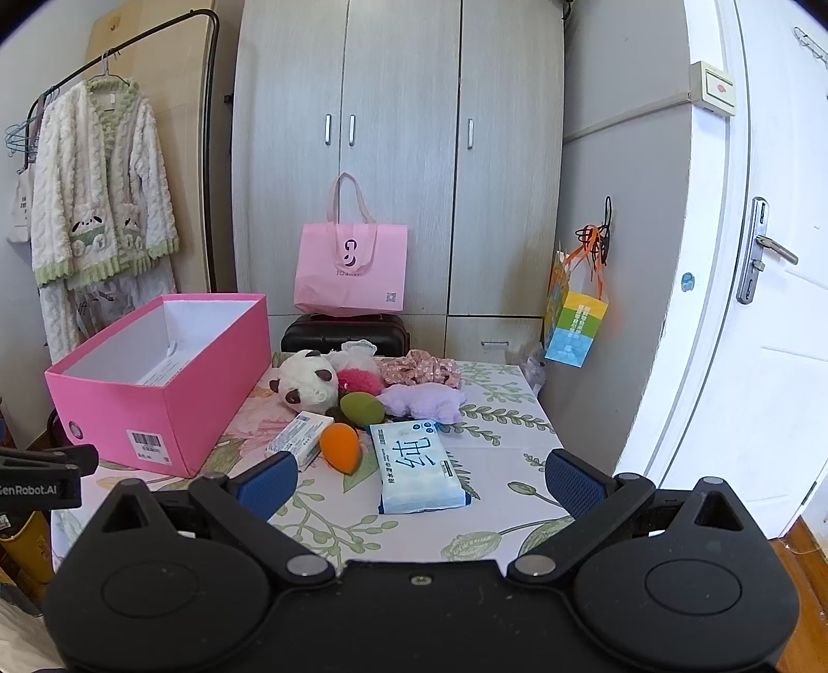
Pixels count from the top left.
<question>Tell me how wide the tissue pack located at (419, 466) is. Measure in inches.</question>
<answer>The tissue pack located at (419, 466): about 2.7in.</answer>
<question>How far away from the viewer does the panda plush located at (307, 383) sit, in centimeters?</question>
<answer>Maybe 42.9cm.</answer>
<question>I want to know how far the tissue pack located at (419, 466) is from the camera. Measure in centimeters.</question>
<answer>Roughly 36.4cm.</answer>
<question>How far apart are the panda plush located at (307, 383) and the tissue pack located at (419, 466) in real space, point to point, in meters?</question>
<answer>Best guess: 0.163m.</answer>
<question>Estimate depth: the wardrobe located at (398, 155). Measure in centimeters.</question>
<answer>Its depth is about 102.5cm.</answer>
